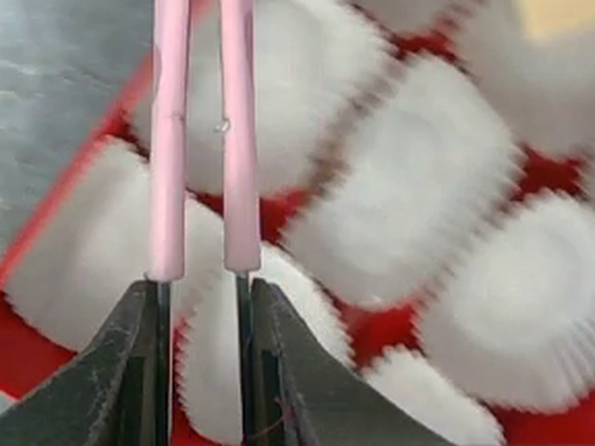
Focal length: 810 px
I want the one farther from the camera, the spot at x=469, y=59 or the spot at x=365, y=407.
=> spot at x=469, y=59
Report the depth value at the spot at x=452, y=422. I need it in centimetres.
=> 31.4
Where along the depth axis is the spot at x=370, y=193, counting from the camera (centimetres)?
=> 29.6
